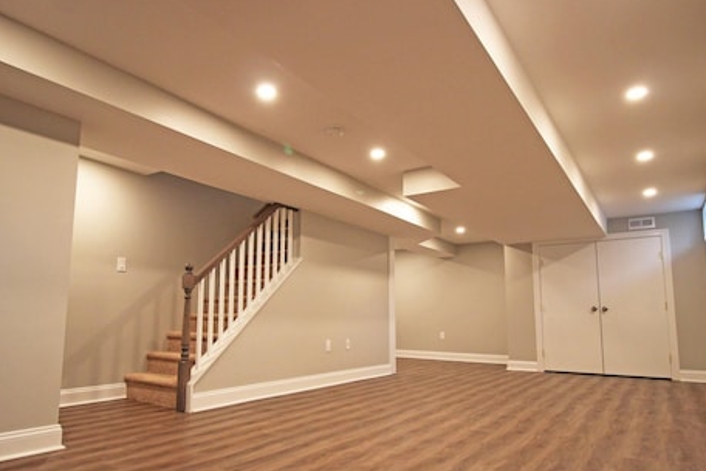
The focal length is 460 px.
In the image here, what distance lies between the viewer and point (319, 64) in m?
2.37

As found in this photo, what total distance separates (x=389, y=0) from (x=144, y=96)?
1713mm

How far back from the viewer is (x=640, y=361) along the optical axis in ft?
21.4

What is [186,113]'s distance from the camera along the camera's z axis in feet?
10.2

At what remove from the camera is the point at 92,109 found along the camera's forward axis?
8.84 feet

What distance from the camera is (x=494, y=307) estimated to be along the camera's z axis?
825 cm

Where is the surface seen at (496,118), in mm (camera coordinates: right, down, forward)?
(881, -718, 3003)

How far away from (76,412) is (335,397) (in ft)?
7.62

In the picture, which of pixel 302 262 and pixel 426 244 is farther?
pixel 426 244

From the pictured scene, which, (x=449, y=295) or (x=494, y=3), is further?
(x=449, y=295)

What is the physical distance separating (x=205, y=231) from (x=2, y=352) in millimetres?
3092

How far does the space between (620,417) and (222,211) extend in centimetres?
457

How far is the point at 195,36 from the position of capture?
243 cm

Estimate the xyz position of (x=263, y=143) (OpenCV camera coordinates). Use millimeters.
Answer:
(-735, -740, 3758)

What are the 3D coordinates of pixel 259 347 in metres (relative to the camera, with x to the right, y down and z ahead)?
(-0.94, 1.13, 4.46)

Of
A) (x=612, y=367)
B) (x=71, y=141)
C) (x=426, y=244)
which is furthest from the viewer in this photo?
(x=426, y=244)

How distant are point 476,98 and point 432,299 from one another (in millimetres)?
6496

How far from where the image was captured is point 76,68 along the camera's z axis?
2.50 metres

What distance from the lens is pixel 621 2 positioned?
241 centimetres

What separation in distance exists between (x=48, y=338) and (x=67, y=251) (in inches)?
20.9

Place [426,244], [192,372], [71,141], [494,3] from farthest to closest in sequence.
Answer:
[426,244]
[192,372]
[71,141]
[494,3]

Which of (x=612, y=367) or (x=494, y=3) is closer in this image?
(x=494, y=3)

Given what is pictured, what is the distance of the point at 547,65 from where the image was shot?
2.96 m
